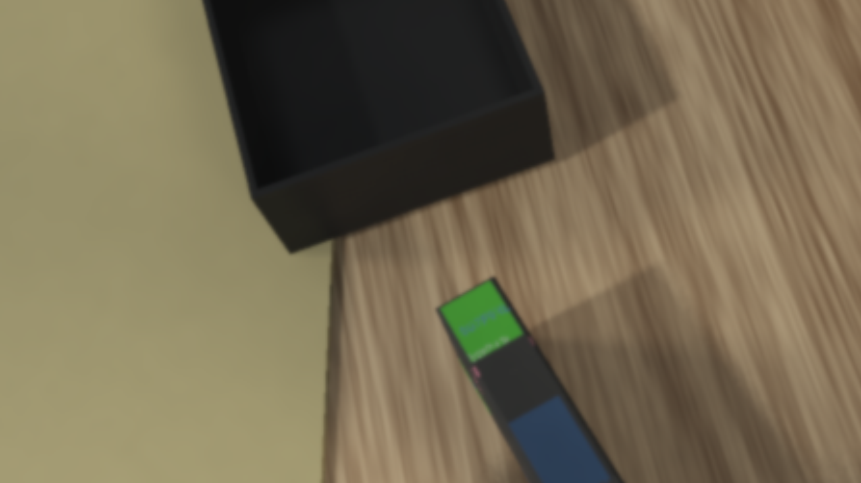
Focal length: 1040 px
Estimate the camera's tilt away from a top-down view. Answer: 29 degrees
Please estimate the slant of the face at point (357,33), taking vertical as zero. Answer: 90 degrees
